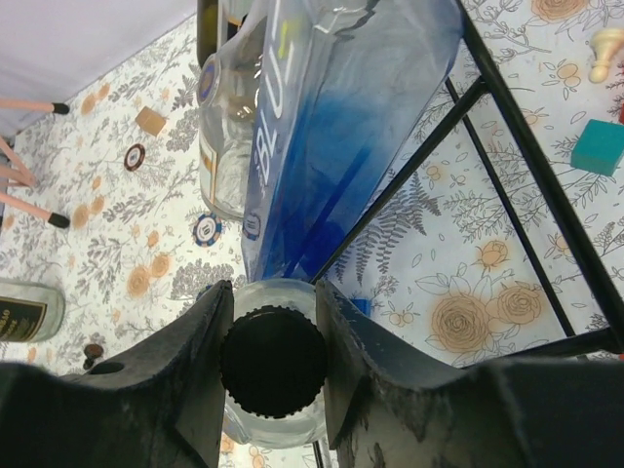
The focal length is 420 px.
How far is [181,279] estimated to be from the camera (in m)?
0.46

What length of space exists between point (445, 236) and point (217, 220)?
23.8 cm

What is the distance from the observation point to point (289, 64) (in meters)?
0.16

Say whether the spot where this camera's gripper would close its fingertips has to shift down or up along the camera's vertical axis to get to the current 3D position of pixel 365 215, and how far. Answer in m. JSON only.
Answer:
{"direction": "up", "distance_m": 0.029}

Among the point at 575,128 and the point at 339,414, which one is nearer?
the point at 339,414

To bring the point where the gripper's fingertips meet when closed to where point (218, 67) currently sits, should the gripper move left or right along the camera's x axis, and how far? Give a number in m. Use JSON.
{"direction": "left", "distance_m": 0.047}

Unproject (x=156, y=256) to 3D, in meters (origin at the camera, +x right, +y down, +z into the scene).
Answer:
(-0.187, 0.027, 0.493)

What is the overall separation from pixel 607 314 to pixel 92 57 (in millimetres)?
757

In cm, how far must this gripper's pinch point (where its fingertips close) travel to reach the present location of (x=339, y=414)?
5.8

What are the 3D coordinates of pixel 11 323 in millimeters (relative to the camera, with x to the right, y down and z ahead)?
(-376, 111, 491)

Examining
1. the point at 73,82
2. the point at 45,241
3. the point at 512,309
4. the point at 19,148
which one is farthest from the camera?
the point at 19,148

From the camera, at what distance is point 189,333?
0.300 ft

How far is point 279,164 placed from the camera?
199mm

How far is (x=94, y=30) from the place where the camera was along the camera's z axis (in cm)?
60.5

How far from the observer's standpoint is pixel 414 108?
0.572 ft

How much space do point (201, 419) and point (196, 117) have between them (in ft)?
1.59

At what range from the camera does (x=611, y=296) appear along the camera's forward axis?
106mm

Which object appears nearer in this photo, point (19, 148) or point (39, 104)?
point (39, 104)

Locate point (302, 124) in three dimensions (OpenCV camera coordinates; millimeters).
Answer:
(-4, -44, 171)

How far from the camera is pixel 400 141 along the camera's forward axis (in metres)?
0.19

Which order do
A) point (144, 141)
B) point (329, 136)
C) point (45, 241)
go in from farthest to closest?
point (45, 241)
point (144, 141)
point (329, 136)

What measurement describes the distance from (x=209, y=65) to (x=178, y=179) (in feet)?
0.82

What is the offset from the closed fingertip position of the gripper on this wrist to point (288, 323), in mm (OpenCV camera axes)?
(7, 4, -36)

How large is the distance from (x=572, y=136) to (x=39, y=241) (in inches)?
27.57

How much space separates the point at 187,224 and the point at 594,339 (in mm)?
430

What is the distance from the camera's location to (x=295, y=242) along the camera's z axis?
0.27 m

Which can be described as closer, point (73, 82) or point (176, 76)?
point (176, 76)
